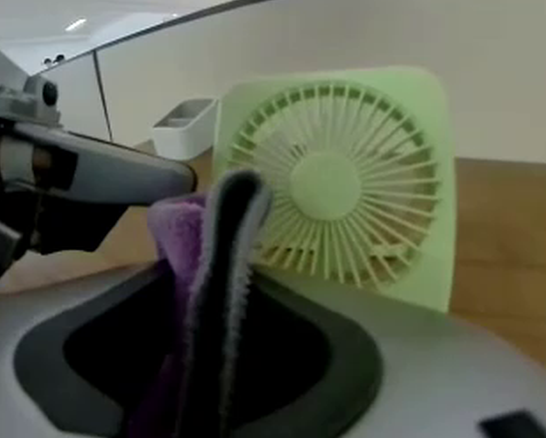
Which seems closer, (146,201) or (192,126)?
(146,201)

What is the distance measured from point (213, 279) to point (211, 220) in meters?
0.020

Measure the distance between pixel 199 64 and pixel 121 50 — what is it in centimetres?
28.5

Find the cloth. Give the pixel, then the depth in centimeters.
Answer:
(172,250), 9.9 centimeters

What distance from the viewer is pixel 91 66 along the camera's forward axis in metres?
0.599

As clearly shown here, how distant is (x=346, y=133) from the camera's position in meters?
0.137

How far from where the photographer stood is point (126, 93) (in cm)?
58.5

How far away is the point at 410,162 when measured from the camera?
0.133 metres

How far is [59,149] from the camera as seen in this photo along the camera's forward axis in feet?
0.329

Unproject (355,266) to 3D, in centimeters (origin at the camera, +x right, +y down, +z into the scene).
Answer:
(4.2, 2.5, 14.6)

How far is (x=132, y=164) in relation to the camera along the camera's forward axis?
11.9 centimetres

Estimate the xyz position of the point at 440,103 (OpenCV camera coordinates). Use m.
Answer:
(0.091, -0.053, 0.127)

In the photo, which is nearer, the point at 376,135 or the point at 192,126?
the point at 376,135

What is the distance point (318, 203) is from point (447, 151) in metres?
0.072

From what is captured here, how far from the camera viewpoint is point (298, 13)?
0.336 m

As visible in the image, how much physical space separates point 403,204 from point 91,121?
95.0 cm

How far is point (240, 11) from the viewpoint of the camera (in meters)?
0.365

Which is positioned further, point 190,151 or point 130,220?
point 190,151
